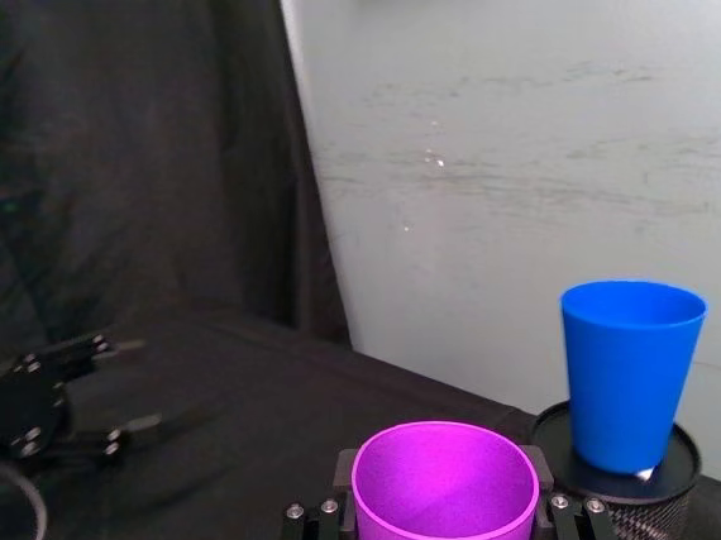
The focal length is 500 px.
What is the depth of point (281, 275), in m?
0.92
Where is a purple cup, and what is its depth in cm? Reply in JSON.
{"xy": [445, 490], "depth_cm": 16.7}
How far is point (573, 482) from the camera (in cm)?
23.6
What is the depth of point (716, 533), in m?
0.31
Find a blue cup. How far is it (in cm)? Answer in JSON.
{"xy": [630, 329], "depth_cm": 20.4}
